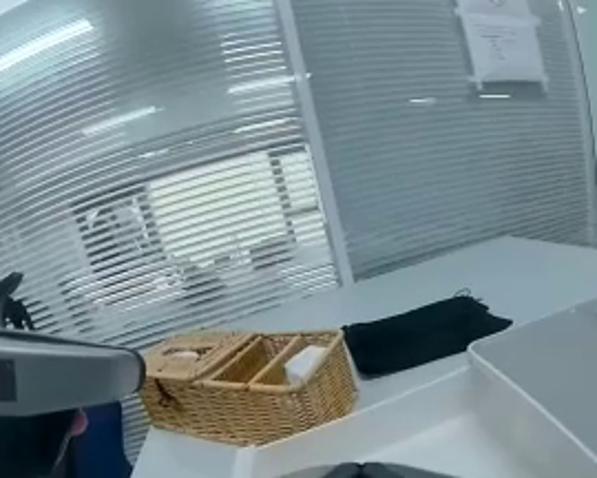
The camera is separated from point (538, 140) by 94.3 cm.
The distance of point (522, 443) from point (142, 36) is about 105.6 cm.
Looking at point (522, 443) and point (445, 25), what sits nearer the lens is point (522, 443).
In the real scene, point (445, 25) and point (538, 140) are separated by 48.4 cm, point to point.
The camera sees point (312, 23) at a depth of 83.8 cm.
